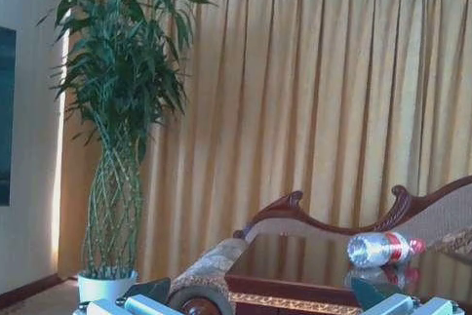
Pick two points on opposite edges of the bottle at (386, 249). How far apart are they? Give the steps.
Real size ≈ 5.9 cm
Opposite edges: (386, 232), (386, 263)
Size in pixels = 263 - 232 = 31 px
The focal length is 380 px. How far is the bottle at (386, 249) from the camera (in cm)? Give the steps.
Depth = focal length · real size / size in pixels = 380 · 5.9 / 31 = 72.3 cm
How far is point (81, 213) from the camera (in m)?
2.89
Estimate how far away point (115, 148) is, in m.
2.10
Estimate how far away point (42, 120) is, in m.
2.67
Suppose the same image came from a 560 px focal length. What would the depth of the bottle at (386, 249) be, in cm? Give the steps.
Depth = focal length · real size / size in pixels = 560 · 5.9 / 31 = 106.6 cm
